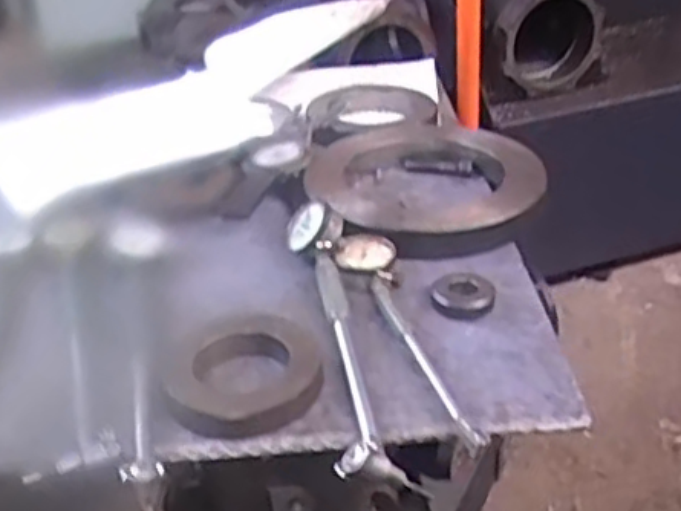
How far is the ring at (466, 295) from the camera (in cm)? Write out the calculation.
Edges: (429, 295), (495, 295)
Real span ≈ 5.5 cm
Span in pixels = 495 − 429 = 66 px
Focal length ≈ 890 px
Distance = focal length × real span ÷ span in pixels = 890 × 5.5 ÷ 66 = 74.2 cm
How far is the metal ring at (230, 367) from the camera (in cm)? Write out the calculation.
Edges: (164, 379), (323, 379)
Real span ≈ 11.7 cm
Span in pixels = 323 − 164 = 159 px
Distance = focal length × real span ÷ span in pixels = 890 × 11.7 ÷ 159 = 65.5 cm
